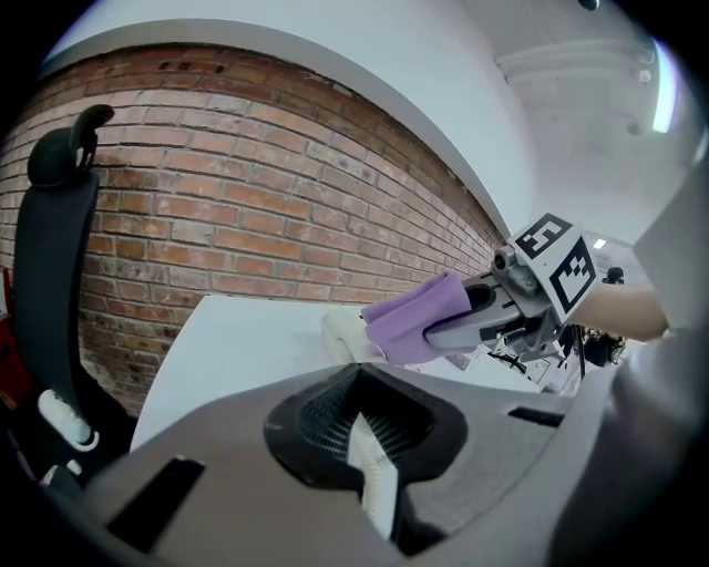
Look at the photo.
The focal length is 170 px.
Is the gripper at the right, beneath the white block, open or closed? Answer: That gripper is closed on the item it is holding.
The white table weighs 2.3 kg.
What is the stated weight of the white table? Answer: The stated weight of the white table is 2.3 kg.
Between the spot at pixel (437, 329) and the spot at (340, 333), how far is it? Report lengths in cm. Use a full sentence. Answer: distance from the spot at (340, 333) to the spot at pixel (437, 329) is roughly 14.6 cm
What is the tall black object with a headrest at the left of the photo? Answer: The tall black object with a headrest is a chair.
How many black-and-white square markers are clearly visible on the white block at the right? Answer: Two black-and-white square markers are clearly visible on the white block.
